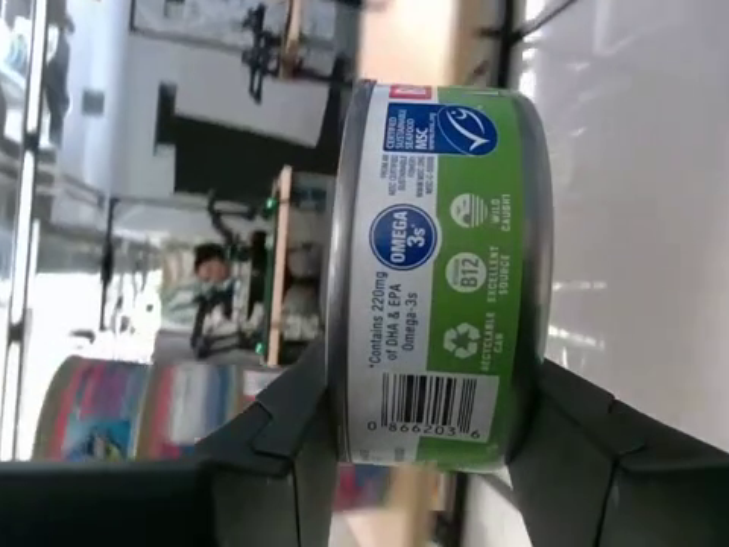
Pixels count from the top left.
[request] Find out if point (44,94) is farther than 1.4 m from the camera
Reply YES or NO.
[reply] YES
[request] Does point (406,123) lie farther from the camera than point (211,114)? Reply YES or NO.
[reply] NO
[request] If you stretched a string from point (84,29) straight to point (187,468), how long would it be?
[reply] about 4.29 m
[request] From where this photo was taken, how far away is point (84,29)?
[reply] about 3.45 m
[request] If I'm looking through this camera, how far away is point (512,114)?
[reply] about 0.08 m
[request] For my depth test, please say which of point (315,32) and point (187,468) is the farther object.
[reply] point (315,32)
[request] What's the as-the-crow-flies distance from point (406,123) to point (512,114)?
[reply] about 0.02 m
